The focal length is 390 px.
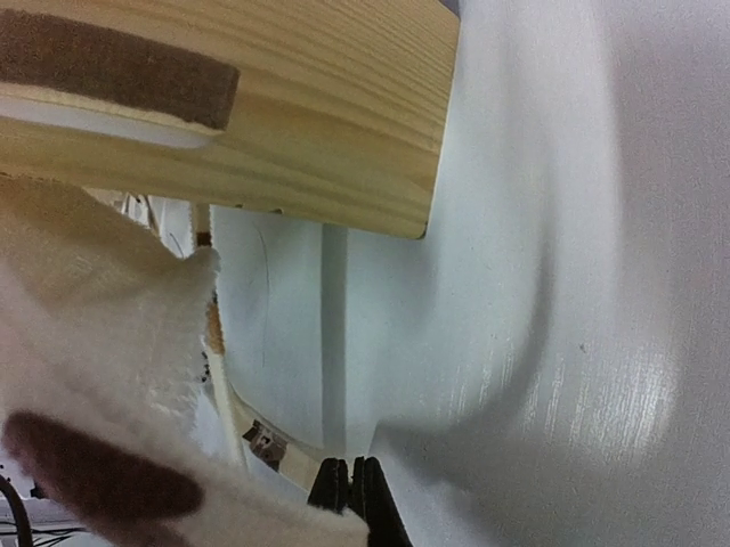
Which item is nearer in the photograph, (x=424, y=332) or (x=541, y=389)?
(x=541, y=389)

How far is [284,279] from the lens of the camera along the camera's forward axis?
0.14 metres

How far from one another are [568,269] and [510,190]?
0.070 feet

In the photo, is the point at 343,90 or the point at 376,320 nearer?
the point at 343,90

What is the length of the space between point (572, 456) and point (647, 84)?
0.243 ft

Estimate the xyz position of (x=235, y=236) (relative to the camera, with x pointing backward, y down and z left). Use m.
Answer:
(-0.168, -0.017, 0.054)

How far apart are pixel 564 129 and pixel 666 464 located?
68 mm

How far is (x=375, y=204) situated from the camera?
0.08 metres

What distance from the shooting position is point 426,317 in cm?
9.4

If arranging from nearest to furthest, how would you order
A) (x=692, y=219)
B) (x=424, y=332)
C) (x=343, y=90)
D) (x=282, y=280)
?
(x=692, y=219) < (x=343, y=90) < (x=424, y=332) < (x=282, y=280)

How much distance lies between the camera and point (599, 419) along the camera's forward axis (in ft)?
0.20

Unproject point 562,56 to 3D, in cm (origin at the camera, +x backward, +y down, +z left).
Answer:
(-6.8, -4.7, -4.5)

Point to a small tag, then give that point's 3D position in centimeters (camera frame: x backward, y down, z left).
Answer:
(265, 437), at (-14.3, 6.4, 3.6)

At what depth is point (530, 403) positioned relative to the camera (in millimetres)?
72

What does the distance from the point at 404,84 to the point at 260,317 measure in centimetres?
10.4

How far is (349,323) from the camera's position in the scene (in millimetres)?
114

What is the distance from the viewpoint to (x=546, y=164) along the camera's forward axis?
0.237ft

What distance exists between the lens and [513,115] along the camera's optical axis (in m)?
0.08
